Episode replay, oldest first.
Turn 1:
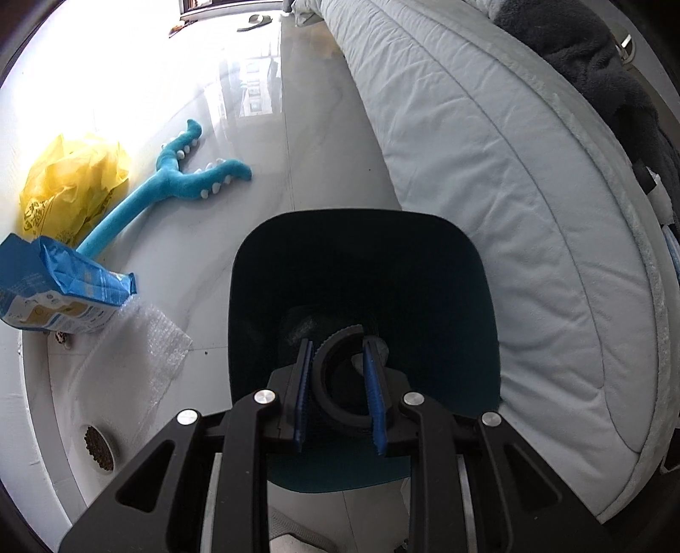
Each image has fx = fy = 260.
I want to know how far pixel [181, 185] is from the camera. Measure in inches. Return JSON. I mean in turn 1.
{"value_in": 17.9}
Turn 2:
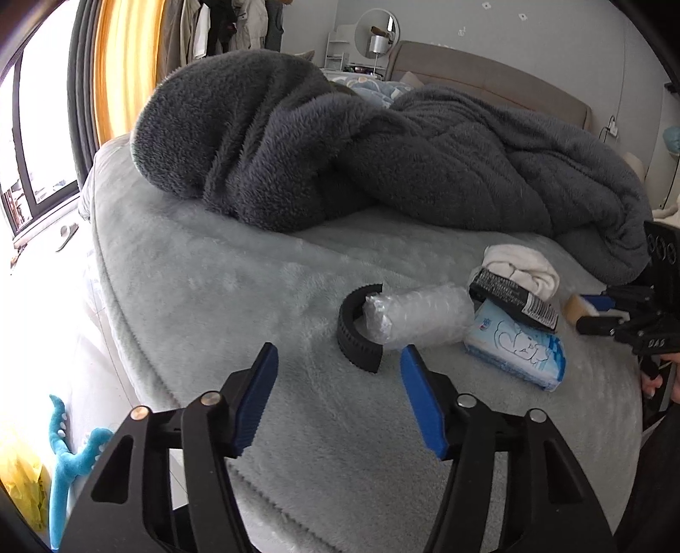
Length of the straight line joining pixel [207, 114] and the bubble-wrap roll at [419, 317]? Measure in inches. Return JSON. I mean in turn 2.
{"value_in": 8.9}
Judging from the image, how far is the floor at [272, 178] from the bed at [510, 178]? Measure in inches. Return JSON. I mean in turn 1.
{"value_in": 19.2}
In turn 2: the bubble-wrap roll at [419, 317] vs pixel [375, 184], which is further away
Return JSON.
{"value": "pixel [375, 184]"}
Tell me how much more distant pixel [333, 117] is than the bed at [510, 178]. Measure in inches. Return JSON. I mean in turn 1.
{"value_in": 18.2}
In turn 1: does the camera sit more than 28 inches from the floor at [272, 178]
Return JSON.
{"value": false}
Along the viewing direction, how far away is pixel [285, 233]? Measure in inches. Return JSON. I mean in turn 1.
{"value_in": 8.2}
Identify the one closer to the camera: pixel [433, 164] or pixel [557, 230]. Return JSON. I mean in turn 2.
{"value": "pixel [433, 164]"}
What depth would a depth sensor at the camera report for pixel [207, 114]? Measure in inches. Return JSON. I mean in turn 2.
{"value_in": 6.7}
